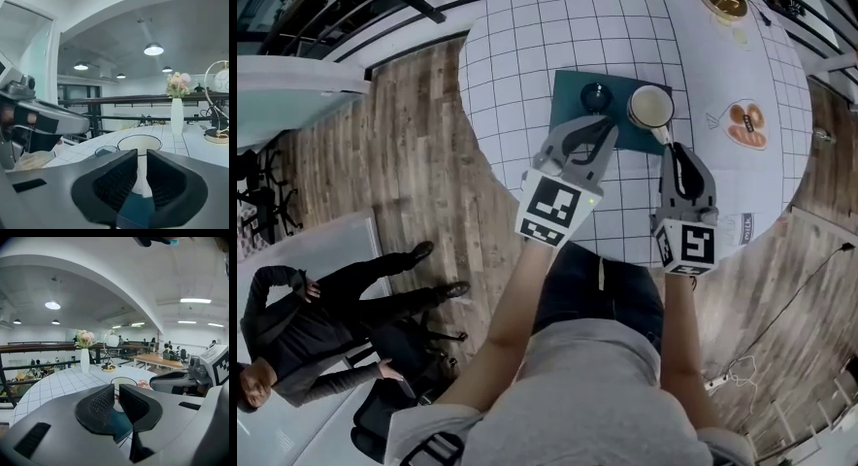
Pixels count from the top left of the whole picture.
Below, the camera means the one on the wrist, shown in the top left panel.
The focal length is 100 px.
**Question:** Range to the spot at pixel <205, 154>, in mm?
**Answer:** It's 295 mm away.

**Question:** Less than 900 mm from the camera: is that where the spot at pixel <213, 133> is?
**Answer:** Yes

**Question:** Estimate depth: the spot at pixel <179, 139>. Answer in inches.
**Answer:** Roughly 18.3 in from the viewpoint.

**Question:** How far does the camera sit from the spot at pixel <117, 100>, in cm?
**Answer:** Close to 111.2 cm.

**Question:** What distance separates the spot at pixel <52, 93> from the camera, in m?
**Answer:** The spot at pixel <52, 93> sits about 1.550 m away.

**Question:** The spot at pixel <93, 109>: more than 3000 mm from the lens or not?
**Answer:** No

